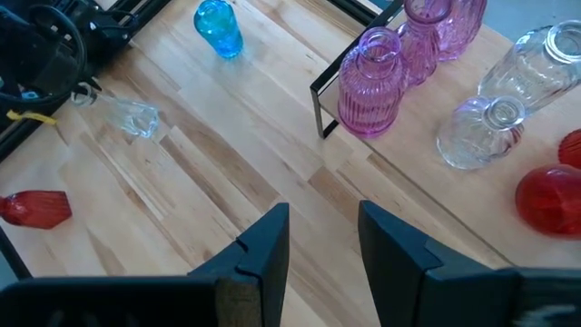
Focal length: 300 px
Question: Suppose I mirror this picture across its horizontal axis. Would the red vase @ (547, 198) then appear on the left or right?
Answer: right

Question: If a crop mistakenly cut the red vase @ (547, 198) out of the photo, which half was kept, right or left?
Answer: left

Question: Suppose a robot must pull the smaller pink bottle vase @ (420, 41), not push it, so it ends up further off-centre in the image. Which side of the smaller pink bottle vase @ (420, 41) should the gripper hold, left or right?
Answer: right

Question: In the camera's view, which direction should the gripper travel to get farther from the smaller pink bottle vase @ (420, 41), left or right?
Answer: left

